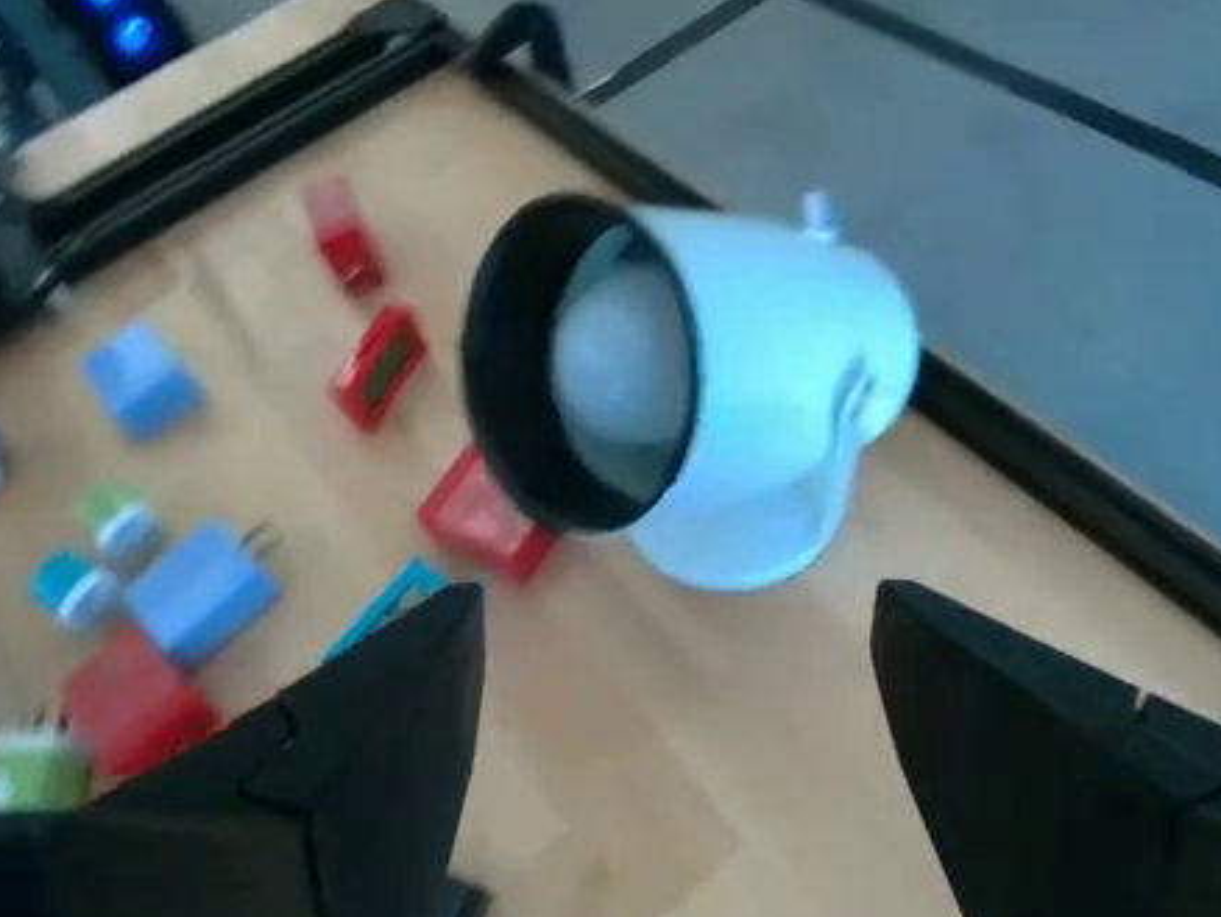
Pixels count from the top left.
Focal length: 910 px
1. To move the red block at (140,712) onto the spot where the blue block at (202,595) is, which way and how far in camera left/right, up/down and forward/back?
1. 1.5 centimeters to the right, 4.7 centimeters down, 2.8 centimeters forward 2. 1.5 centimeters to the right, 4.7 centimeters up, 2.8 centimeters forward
2
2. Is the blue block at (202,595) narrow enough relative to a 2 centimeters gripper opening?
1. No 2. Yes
1
